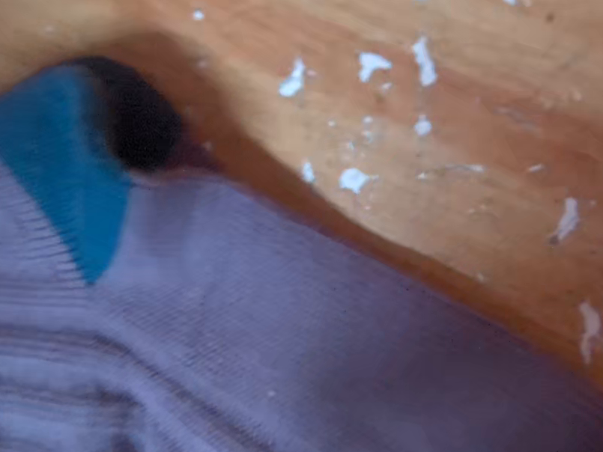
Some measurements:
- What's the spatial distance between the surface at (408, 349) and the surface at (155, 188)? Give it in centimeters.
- They're about 6.3 cm apart.
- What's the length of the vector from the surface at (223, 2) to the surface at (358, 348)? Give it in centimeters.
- That's roughly 7.8 cm.
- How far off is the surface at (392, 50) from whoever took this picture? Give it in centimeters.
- It's roughly 10.5 cm from the lens.
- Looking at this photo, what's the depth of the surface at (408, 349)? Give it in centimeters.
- It's about 10.5 cm away.
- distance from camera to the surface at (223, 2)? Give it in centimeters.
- Roughly 12.0 cm.
